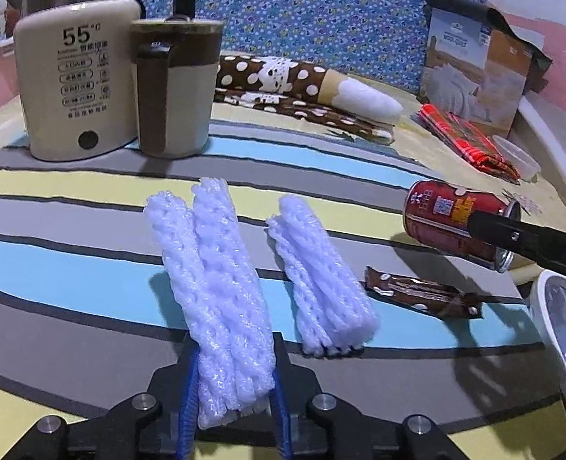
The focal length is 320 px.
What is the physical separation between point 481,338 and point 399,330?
0.254ft

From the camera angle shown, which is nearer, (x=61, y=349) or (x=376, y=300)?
(x=61, y=349)

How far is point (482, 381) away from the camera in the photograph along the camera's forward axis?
6.42 inches

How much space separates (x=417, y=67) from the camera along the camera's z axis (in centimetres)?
128.8

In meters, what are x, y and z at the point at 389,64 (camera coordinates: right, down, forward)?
(0.518, -0.773, 1.278)

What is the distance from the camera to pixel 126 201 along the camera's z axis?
8.82 inches

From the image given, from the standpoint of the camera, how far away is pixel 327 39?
1.19 meters

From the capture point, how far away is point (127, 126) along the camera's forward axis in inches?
11.19

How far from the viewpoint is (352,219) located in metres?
0.27

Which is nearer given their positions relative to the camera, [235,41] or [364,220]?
[364,220]

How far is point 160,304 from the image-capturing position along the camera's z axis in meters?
0.16

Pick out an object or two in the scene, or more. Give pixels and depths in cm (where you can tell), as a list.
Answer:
- brown snack wrapper [419, 295]: 20.1 cm
- beige warmer [70, 73]: 20.9 cm
- box [476, 68]: 92.7 cm
- small white bowl [517, 156]
- striped table [8, 310]: 12.6 cm
- brown-and-cream mug [173, 89]

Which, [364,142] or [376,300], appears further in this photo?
[364,142]

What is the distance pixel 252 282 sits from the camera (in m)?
0.12

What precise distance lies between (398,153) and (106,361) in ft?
2.20

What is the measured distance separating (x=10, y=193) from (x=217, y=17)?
1222mm

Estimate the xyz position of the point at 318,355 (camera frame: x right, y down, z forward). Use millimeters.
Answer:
(20, 65, 156)

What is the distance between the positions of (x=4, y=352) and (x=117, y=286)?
0.08 metres
